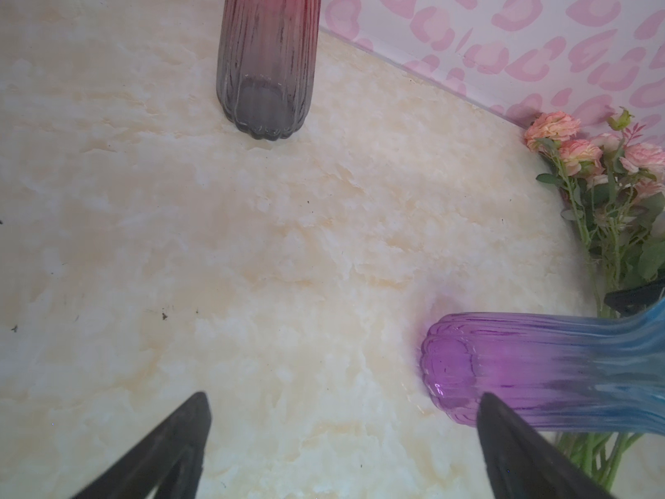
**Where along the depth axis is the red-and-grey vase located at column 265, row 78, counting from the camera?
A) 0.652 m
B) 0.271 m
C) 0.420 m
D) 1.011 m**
B)

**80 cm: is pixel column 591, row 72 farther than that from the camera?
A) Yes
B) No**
B)

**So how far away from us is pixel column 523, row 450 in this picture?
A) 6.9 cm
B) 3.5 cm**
A)

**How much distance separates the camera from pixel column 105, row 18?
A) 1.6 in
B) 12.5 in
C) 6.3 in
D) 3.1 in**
B)

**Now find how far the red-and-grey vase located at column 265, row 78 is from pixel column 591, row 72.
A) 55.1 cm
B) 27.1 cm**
A)

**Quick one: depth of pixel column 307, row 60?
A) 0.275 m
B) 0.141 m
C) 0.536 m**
A)

